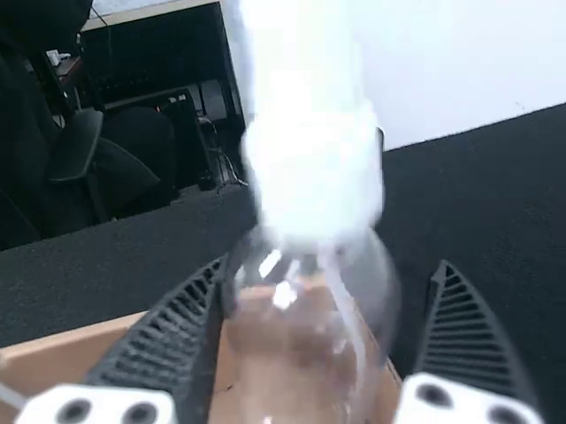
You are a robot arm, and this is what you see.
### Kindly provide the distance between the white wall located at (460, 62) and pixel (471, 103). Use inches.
2.4 in

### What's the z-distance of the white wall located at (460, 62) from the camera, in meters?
0.559 m

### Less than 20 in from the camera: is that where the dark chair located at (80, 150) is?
no

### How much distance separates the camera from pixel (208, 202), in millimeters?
258 mm

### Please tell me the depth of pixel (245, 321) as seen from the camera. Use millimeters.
114 mm

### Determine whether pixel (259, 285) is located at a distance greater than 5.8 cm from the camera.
yes

